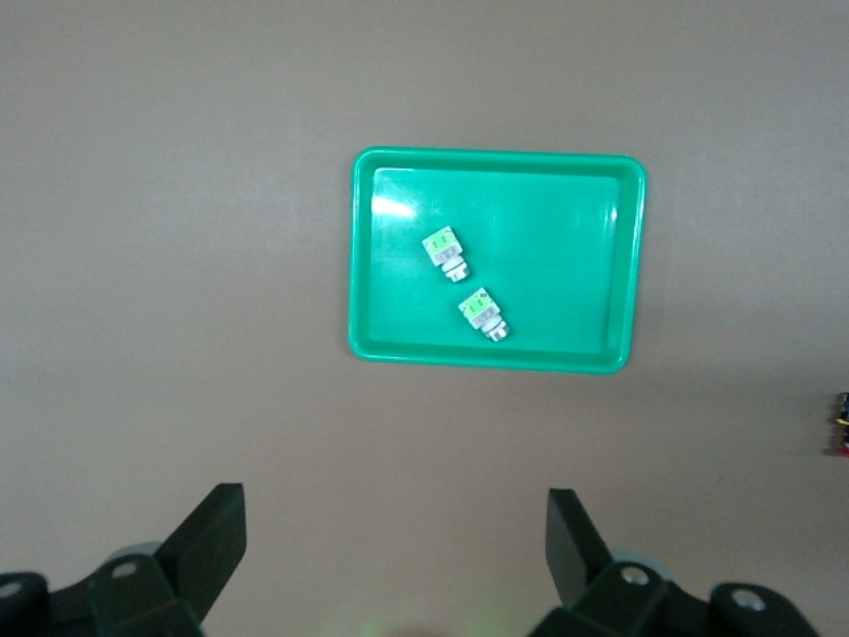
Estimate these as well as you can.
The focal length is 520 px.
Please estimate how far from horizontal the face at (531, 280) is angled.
0°
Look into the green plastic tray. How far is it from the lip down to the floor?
0.022 m
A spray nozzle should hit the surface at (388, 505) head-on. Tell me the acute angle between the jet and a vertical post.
0°
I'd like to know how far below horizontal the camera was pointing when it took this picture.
81°
